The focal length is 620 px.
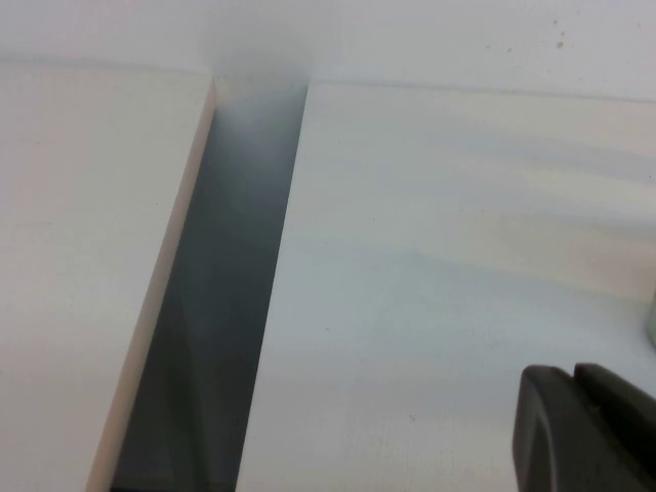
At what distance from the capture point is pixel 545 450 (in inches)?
3.62

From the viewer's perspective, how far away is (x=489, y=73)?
55.0cm

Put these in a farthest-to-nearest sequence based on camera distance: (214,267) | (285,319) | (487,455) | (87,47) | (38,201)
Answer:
(214,267), (87,47), (38,201), (285,319), (487,455)

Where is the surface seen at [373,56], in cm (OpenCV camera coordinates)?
(4.3, -17.3, 54.4)

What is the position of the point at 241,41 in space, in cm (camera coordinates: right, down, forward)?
(-7.2, -18.5, 54.0)

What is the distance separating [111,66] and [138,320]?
12.58 inches

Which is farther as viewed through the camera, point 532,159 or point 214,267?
point 214,267

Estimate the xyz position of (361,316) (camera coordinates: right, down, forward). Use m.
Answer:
(0.020, 0.033, 0.332)

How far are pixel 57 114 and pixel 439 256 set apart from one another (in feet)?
1.042

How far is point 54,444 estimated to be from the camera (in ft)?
0.858

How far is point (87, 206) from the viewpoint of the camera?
1.319ft

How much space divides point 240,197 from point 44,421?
0.392m

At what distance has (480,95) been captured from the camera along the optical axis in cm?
53.9

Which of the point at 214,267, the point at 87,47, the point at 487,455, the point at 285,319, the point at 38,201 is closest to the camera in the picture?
the point at 487,455

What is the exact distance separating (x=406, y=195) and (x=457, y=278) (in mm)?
84

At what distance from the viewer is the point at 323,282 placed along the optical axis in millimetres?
349

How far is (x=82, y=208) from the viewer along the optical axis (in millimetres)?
400

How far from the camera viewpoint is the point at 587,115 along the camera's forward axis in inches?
20.53

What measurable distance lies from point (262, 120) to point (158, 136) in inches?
5.30

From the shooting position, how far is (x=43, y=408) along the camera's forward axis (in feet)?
0.905

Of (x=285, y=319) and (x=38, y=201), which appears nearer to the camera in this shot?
(x=285, y=319)

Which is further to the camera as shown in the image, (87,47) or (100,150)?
(87,47)

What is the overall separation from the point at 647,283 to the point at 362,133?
225 mm
